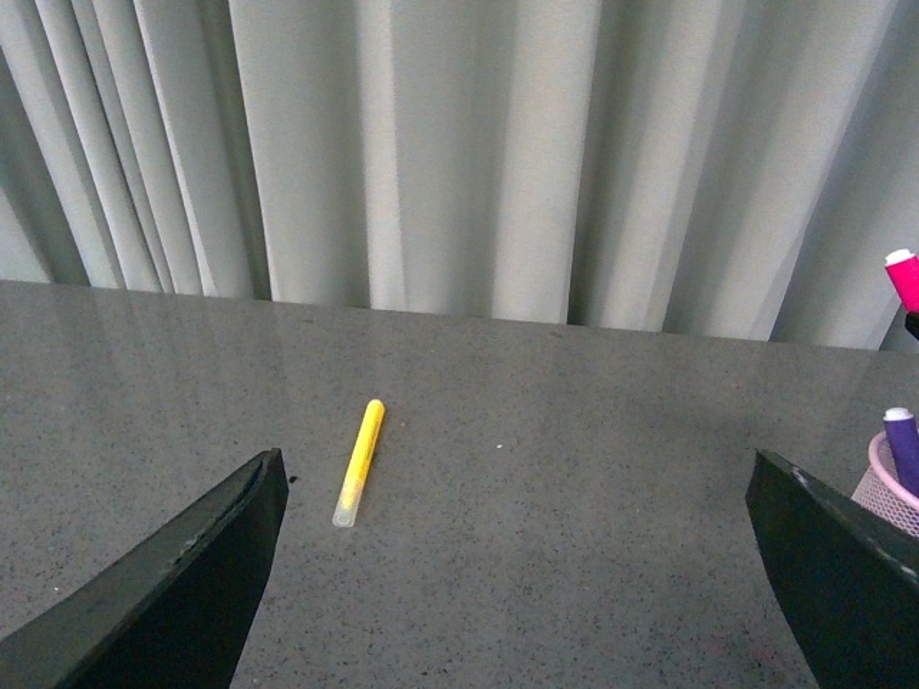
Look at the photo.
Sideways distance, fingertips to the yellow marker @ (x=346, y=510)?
3.5 inches left
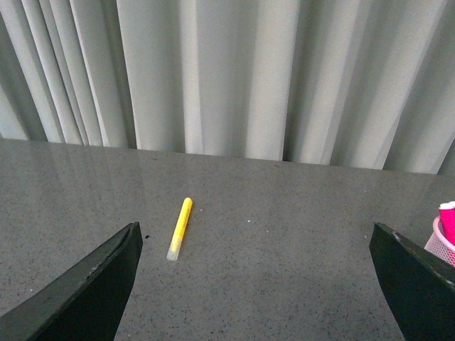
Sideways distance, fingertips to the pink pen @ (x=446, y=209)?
10.2 inches right
